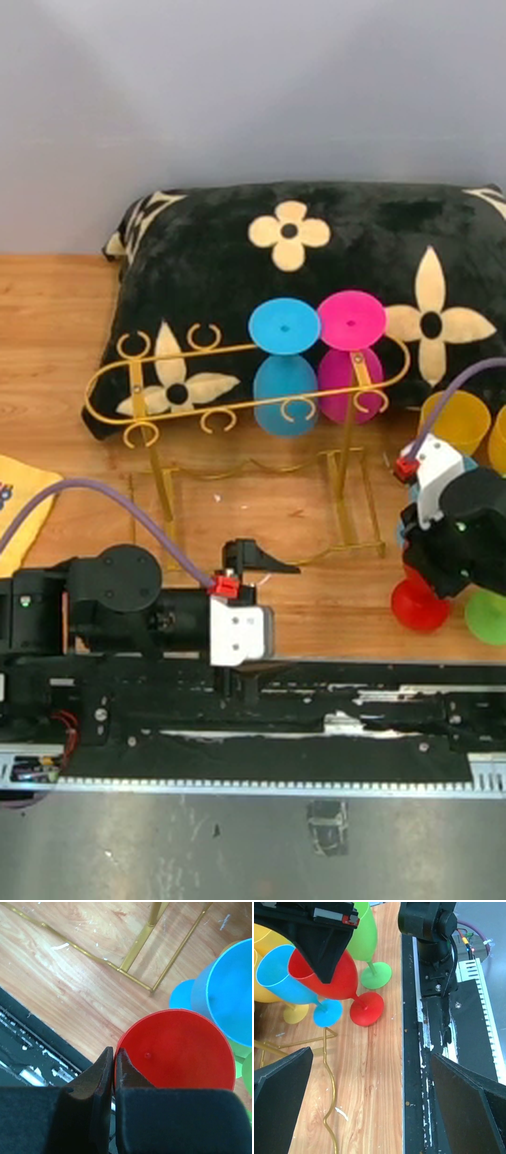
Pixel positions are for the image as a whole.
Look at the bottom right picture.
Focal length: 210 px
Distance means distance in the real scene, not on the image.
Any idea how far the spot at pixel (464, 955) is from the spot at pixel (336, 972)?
11.5 inches
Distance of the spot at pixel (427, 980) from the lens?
16.5 inches
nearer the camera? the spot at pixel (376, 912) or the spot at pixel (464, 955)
the spot at pixel (464, 955)
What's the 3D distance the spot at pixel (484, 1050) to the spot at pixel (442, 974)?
6.5 inches
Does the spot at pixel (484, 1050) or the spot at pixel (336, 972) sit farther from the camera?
the spot at pixel (484, 1050)
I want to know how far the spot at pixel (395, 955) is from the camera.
19.0 inches
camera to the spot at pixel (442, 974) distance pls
16.1 inches
